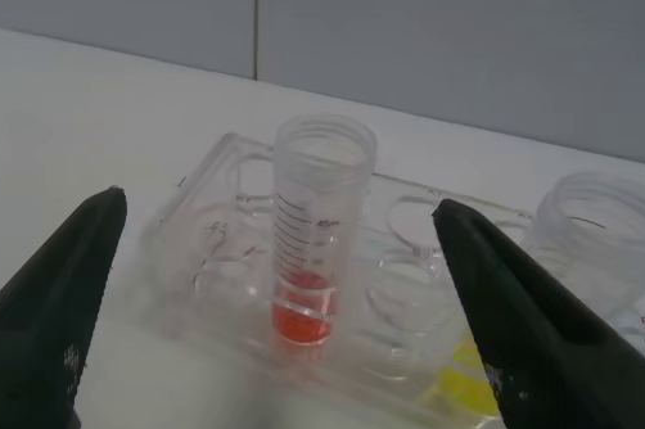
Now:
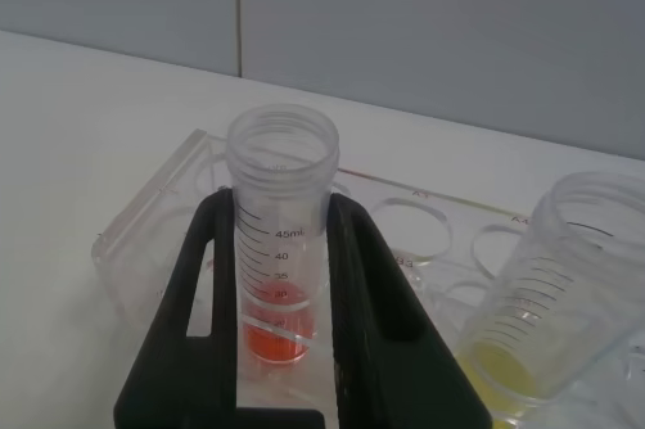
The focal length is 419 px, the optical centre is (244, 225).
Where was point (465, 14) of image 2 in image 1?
[476, 24]
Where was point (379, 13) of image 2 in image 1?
[394, 21]
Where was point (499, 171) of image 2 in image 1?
[506, 170]
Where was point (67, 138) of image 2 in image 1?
[98, 137]
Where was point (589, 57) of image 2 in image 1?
[590, 64]
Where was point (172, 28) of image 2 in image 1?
[194, 33]
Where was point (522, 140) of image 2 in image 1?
[527, 142]
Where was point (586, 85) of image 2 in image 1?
[588, 90]
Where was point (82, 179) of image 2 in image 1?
[116, 176]
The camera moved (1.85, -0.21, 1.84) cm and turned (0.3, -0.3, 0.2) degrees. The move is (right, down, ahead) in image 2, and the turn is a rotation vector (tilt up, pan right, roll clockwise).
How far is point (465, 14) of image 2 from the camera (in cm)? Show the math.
Same point in image 1: (476, 24)
Lens distortion: small
Corrected for the turn = (476, 24) rotated by (-0.3, 0.3, -0.2) degrees = (478, 25)
Shift in x = 478 − 465 = 13 px
Pixels from centre = 478 − 244 = 234 px
Depth = (focal length × move right − pixels from centre × move ahead) / shift = (419 × 1.85 − 234 × 1.84) / 13 = (775.15 − 430.56) / 13 = 344.59 / 13 = 26.5 cm
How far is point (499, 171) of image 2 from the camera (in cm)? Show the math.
Same point in image 1: (506, 170)
Lens distortion: small
Corrected for the turn = (506, 170) rotated by (-0.3, 0.3, -0.2) degrees = (509, 171)
Shift in x = 509 − 499 = 10 px
Pixels from centre = 509 − 244 = 265 px
Depth = (focal length × move right − pixels from centre × move ahead) / shift = (419 × 1.85 − 265 × 1.84) / 10 = (775.15 − 487.6) / 10 = 287.55 / 10 = 28.8 cm
